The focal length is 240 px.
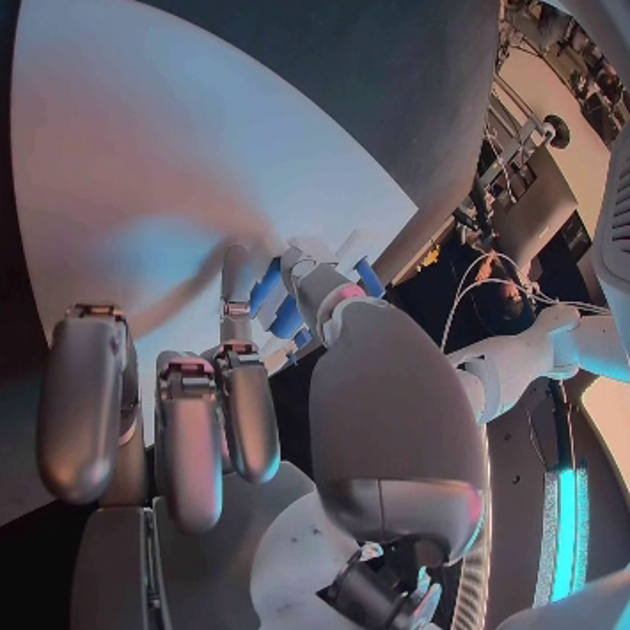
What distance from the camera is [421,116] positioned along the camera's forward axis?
15.5 cm

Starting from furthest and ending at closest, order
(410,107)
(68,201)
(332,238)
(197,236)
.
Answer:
(332,238) → (410,107) → (197,236) → (68,201)

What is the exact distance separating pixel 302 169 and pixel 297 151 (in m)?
0.011

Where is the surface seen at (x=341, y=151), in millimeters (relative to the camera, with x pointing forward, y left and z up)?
(123, -17, 73)

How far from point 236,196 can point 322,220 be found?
0.258ft

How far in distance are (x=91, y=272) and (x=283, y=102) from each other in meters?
0.090

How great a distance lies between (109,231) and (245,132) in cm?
5.7

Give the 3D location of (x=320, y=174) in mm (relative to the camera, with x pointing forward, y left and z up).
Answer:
(126, -4, 62)

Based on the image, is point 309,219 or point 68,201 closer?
point 68,201

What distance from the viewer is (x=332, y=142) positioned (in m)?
0.114

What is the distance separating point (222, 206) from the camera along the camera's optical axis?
0.094 meters

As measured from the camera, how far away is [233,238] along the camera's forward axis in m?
0.114

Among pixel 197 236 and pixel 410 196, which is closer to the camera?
pixel 197 236

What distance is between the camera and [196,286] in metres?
0.119

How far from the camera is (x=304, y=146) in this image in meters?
0.102

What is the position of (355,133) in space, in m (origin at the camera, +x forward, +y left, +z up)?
(0.122, -0.025, 0.081)

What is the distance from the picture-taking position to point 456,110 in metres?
0.186

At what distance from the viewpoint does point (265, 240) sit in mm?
134

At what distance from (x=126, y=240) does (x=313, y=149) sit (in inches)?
3.52

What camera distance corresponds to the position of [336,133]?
4.36 inches

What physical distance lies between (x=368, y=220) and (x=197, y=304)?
0.166 metres

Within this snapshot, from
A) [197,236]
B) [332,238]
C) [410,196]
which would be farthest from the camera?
[410,196]

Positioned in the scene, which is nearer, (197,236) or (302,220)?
(197,236)
